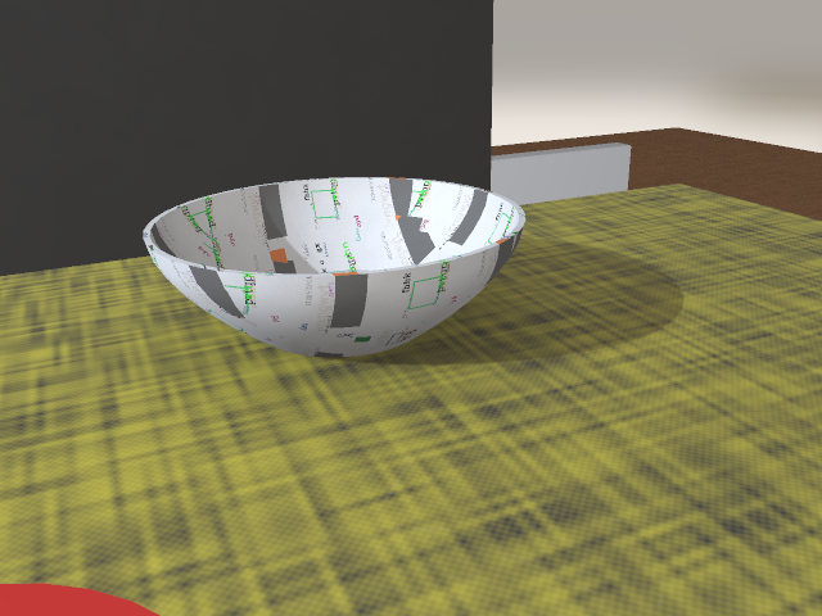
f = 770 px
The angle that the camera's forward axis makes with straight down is 69 degrees.
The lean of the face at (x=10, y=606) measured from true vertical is 90 degrees.
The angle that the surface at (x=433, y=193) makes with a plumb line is 17 degrees.
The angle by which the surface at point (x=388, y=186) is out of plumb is 15 degrees.
